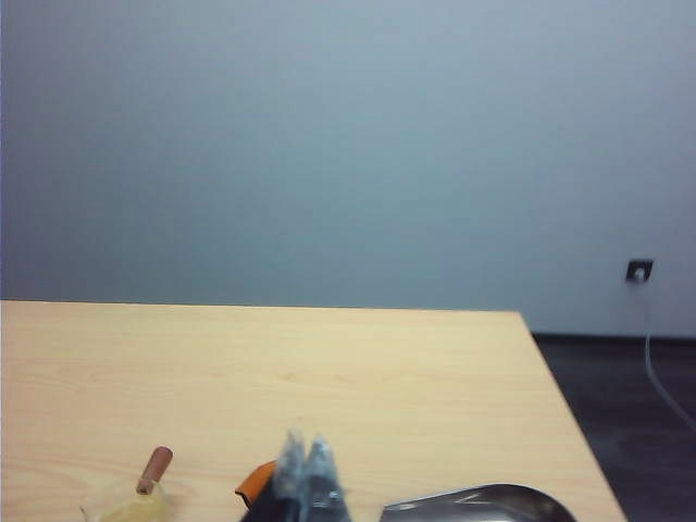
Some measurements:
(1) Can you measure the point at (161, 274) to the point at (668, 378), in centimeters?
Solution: 210.0cm
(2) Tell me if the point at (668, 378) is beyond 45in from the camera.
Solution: yep
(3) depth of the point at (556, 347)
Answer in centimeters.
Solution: 222.7cm
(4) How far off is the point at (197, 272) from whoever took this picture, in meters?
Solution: 2.004m
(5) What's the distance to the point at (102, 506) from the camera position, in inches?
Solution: 17.9in
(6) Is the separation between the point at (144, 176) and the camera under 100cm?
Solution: nope
